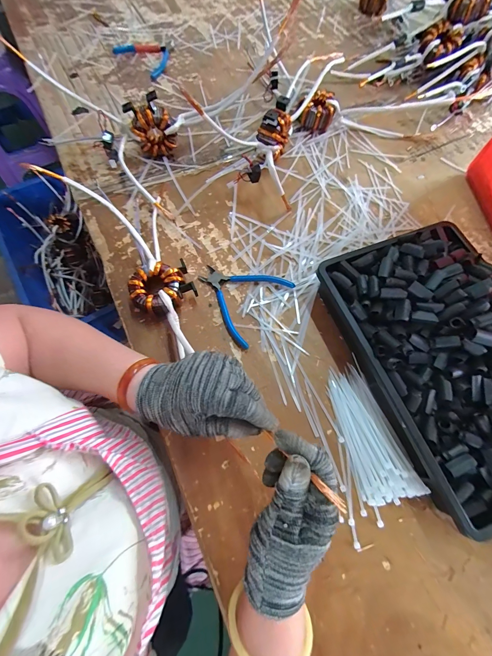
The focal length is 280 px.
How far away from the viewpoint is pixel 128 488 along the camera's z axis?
0.25m

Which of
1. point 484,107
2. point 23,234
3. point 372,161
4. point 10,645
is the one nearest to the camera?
point 10,645

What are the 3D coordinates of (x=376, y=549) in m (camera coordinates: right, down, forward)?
(0.158, 0.268, 0.342)

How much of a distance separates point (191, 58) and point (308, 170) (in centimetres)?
44.8

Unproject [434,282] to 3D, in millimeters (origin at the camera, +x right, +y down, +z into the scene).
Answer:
(252, -61, 378)

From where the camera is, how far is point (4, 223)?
3.209 feet

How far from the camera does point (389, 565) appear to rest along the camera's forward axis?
336 millimetres

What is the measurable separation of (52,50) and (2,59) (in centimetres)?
62.1

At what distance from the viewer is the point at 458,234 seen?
1.462 ft

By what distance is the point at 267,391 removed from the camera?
412 mm

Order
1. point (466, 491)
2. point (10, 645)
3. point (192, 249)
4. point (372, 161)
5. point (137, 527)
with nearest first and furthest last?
point (10, 645)
point (137, 527)
point (466, 491)
point (192, 249)
point (372, 161)

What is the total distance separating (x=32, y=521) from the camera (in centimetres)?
20.1

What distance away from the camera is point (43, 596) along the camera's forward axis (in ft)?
0.60

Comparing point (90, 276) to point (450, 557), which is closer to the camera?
point (450, 557)

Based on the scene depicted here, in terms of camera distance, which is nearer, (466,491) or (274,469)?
(274,469)

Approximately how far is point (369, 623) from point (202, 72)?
103.1 cm

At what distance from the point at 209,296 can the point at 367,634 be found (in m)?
0.46

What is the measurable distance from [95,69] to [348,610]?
1.07 m

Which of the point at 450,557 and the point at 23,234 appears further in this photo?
the point at 23,234

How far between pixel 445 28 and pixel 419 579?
1034 mm

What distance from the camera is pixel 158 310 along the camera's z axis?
442 mm

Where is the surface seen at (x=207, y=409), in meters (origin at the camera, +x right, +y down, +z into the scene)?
(-0.033, 0.070, 0.242)

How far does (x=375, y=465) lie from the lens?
1.196 feet
